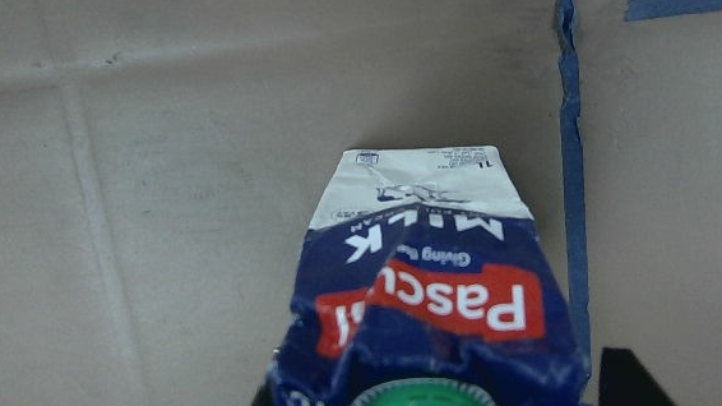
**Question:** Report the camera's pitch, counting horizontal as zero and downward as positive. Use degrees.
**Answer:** 73

